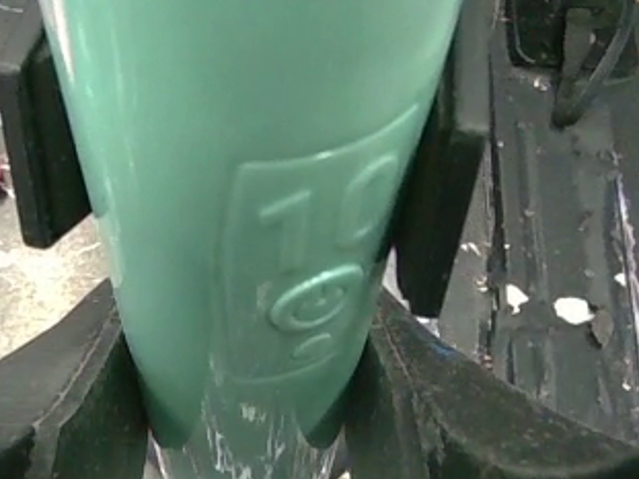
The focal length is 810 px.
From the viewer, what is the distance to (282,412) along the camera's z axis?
109 mm

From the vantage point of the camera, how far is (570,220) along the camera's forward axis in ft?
1.350

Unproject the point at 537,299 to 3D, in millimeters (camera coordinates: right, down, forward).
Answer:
(104, 28, 396)

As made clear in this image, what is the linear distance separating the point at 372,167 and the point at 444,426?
25 millimetres

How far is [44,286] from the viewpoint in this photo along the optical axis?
0.348 meters

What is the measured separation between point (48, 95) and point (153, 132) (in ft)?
0.074

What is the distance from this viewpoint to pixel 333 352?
0.102 m

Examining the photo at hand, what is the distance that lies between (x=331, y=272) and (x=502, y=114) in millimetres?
358

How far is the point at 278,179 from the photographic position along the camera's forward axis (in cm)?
7.0

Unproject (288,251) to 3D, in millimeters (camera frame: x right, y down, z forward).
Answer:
(-3, 1, 79)

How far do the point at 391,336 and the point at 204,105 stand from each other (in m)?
0.053

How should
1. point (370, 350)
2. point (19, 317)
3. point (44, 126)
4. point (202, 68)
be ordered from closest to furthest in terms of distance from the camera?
point (202, 68)
point (44, 126)
point (370, 350)
point (19, 317)

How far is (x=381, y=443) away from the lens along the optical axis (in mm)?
100

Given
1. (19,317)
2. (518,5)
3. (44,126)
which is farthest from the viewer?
(518,5)

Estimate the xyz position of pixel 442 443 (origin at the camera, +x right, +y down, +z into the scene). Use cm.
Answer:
(1.0, 1.7, 7.1)

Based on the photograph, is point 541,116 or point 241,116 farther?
point 541,116

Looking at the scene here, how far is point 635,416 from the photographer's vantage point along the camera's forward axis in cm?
38.6

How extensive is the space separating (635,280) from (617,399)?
0.059 m

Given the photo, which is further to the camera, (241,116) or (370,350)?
(370,350)

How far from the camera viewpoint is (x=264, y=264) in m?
0.081

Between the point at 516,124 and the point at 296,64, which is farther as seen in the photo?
the point at 516,124

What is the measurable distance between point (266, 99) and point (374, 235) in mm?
27

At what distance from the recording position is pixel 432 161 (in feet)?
0.260
